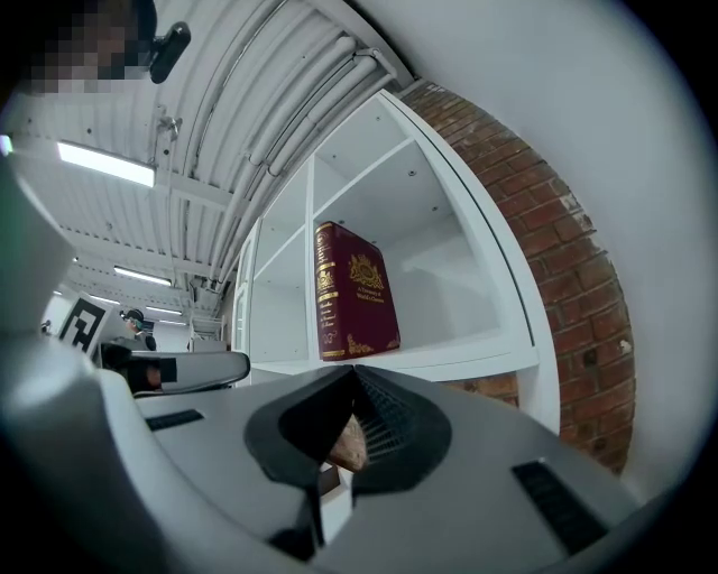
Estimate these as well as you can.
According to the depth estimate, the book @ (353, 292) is 25.9 centimeters from the camera.
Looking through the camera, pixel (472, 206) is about 14.7 centimeters away.
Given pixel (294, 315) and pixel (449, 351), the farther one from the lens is pixel (294, 315).
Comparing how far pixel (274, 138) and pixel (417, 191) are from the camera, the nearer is pixel (417, 191).
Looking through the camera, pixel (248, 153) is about 90.1 centimeters away.
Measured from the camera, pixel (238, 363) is 11.6 centimeters away.
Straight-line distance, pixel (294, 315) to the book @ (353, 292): 51.9 centimeters.
